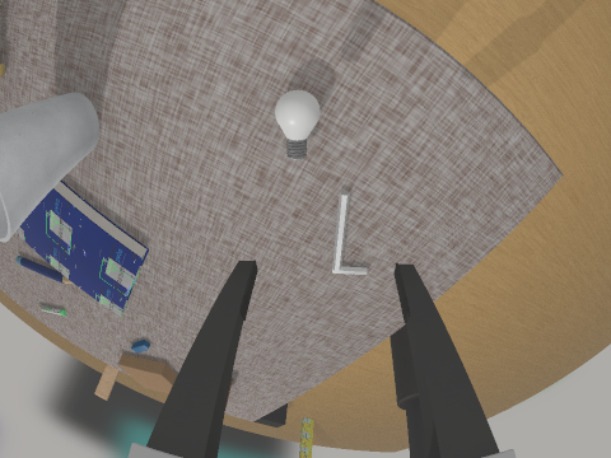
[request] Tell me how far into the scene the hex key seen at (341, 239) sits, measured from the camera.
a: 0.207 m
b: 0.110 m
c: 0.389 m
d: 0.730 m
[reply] a
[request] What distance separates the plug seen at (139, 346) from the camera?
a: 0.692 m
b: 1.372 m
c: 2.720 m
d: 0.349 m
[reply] d
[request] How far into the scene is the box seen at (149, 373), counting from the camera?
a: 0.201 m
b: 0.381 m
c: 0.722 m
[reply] b
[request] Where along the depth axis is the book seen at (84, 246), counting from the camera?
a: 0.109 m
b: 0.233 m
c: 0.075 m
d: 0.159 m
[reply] b
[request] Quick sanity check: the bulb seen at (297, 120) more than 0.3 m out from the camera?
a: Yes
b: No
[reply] b
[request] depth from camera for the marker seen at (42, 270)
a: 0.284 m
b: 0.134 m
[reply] a
